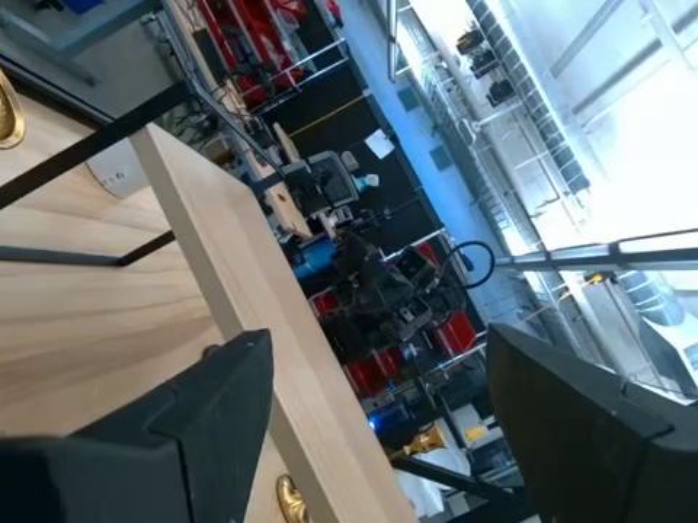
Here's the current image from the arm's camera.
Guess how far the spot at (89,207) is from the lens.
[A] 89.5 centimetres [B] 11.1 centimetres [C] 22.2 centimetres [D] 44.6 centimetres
D

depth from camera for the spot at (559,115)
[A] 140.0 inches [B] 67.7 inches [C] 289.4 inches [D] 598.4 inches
A

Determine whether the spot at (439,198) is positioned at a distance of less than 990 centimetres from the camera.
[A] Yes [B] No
A

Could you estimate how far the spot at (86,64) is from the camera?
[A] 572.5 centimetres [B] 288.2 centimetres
B

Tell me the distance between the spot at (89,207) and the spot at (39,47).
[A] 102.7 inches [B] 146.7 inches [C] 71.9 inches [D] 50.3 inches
A

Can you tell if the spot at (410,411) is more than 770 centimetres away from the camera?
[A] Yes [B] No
B

